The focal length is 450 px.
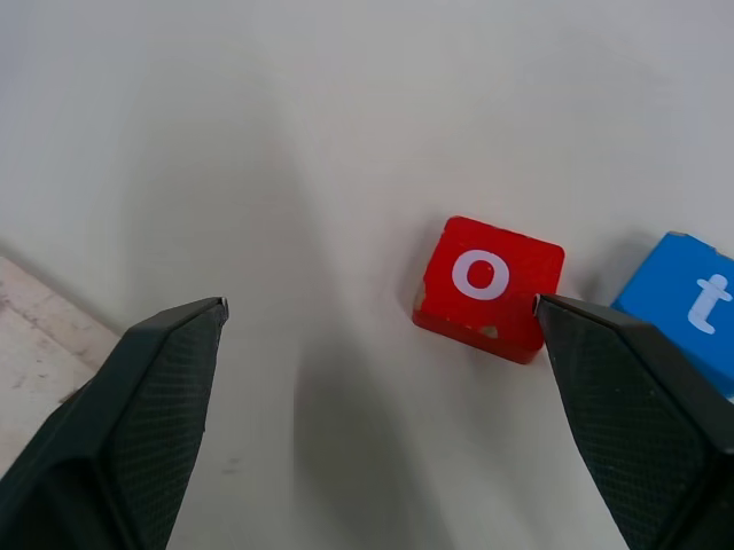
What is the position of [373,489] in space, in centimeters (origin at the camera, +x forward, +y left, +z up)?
(10.6, -0.3, -5.1)

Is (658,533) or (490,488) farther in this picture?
(490,488)

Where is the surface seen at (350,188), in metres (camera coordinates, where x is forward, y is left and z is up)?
(0.142, 0.003, 0.027)

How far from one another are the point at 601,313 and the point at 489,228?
43mm

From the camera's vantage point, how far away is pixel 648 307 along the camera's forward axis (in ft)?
0.345

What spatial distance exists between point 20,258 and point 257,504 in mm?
105

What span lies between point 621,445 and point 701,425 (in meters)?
0.016

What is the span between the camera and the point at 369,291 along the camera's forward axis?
12.7cm

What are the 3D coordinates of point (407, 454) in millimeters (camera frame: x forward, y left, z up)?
(108, -11, -43)

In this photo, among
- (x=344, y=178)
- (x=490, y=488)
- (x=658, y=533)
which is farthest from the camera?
(x=344, y=178)

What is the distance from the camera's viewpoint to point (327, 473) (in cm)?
10.8

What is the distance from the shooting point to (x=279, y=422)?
11.3 centimetres

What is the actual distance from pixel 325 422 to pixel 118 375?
5.8 cm

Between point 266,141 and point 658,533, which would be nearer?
point 658,533

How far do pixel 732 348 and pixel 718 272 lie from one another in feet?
0.064

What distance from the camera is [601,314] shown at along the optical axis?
3.16 inches

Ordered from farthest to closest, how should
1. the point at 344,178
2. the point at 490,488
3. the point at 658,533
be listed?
the point at 344,178, the point at 490,488, the point at 658,533

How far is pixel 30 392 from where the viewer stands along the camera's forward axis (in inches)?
4.57

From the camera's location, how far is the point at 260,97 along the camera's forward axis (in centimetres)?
16.3

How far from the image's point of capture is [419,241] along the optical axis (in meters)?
0.131

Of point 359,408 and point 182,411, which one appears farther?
point 359,408

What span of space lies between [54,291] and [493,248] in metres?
0.126

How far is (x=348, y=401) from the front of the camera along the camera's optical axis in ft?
0.376
